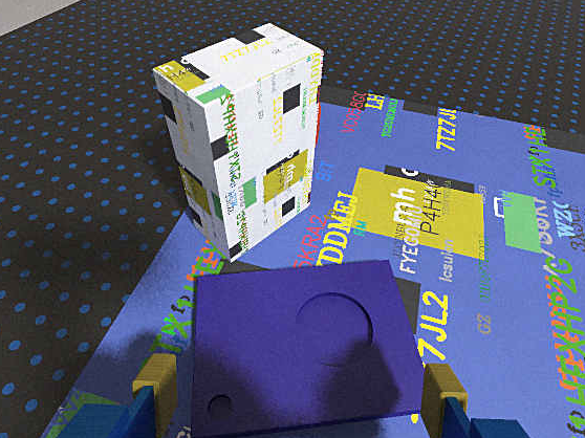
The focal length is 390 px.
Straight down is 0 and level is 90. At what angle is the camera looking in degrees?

39

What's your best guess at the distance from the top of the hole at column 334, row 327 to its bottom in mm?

4

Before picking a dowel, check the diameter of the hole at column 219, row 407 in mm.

11

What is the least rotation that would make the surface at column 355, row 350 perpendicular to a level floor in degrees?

90

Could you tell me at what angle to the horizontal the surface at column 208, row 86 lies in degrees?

0

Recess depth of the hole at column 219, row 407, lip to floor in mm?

4

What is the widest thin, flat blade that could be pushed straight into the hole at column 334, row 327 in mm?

40

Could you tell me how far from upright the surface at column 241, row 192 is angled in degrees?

0

